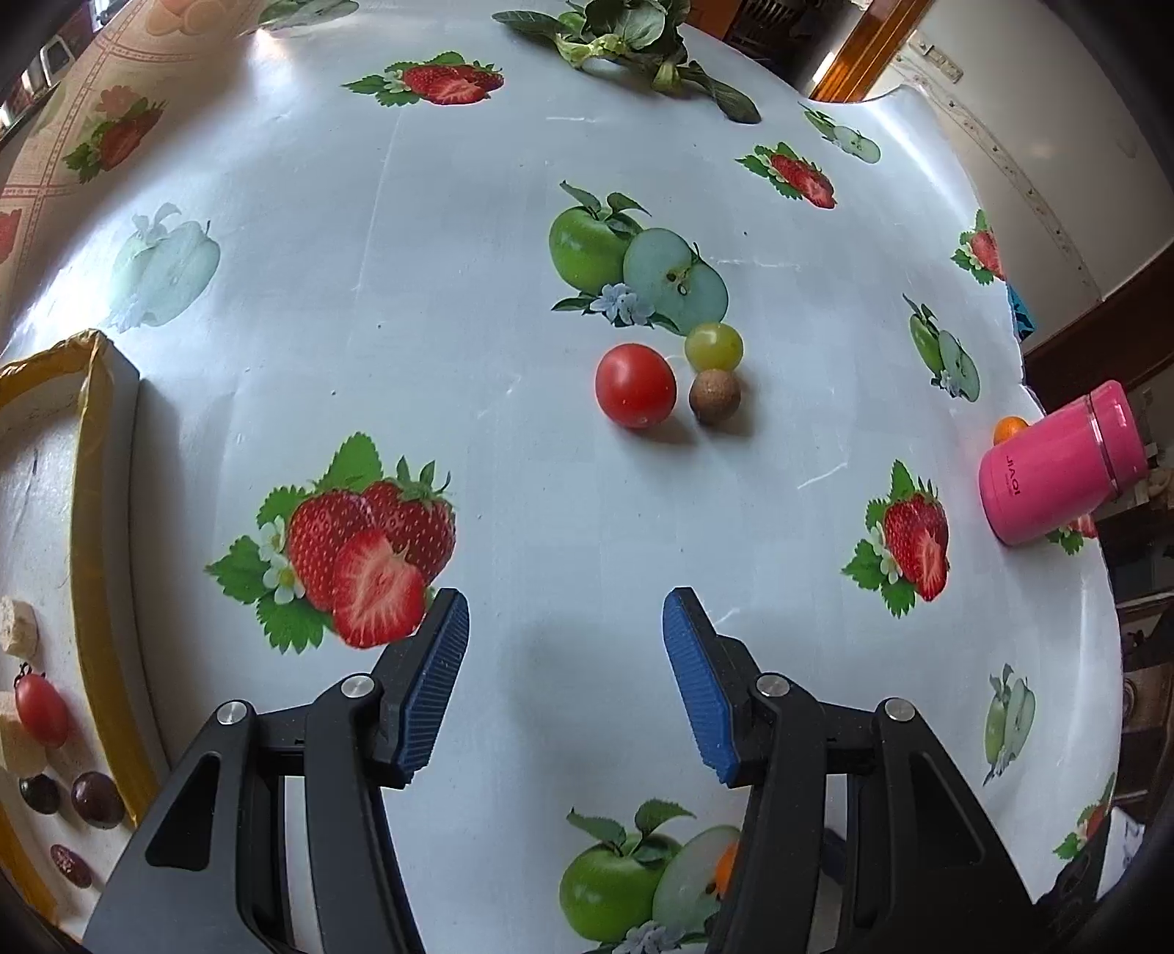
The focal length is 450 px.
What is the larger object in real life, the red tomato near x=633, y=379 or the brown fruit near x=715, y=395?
The red tomato
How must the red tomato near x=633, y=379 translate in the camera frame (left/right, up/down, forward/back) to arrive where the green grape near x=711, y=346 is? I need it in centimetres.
Right by 3.5 centimetres, up by 1.9 centimetres, forward by 1.6 centimetres
